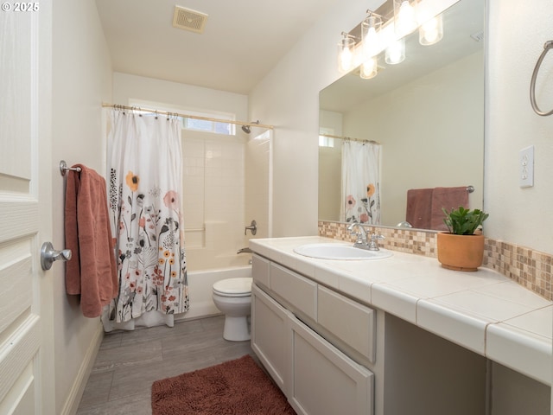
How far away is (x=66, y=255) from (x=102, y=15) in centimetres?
214

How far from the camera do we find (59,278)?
1.22 meters

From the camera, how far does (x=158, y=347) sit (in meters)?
2.06

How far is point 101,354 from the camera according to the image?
1954 mm

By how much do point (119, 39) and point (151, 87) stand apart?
768 mm

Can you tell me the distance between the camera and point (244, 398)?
1.50 m

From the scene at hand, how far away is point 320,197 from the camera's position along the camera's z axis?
2.07 meters

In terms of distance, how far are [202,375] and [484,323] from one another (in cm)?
165

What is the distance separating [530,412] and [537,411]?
0.12 feet

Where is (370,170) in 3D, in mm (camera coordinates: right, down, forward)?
(585, -229, 1685)

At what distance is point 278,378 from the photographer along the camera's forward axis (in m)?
1.45

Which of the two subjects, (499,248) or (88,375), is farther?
(88,375)

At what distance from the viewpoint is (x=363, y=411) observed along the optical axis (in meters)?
0.89

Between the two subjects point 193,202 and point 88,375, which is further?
point 193,202

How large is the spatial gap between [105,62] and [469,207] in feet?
9.81

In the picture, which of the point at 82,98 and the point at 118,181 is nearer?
the point at 82,98

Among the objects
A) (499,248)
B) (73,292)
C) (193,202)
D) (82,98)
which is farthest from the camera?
(193,202)

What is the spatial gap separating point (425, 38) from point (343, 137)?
2.27 feet

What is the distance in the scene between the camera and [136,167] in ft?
7.80

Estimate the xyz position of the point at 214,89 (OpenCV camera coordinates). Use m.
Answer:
(-0.79, -1.50, 3.43)

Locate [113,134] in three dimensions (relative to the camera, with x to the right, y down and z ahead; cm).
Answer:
(-141, -63, 234)

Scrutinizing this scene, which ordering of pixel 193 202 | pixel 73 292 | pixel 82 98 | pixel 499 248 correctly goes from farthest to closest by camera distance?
pixel 193 202
pixel 82 98
pixel 73 292
pixel 499 248

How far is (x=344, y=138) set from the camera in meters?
1.86
